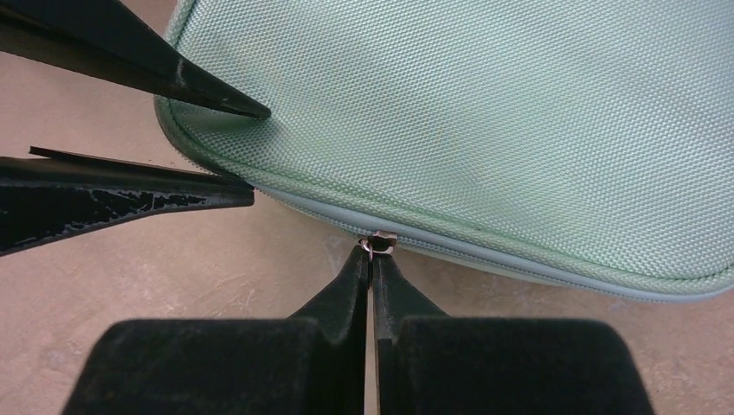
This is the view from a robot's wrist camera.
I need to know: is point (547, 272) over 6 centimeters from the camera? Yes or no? Yes
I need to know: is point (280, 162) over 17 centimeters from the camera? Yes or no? No
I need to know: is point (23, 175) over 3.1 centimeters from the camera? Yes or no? Yes
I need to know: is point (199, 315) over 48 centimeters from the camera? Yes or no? No
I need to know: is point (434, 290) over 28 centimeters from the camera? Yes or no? No
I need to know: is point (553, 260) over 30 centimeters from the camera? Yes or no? No
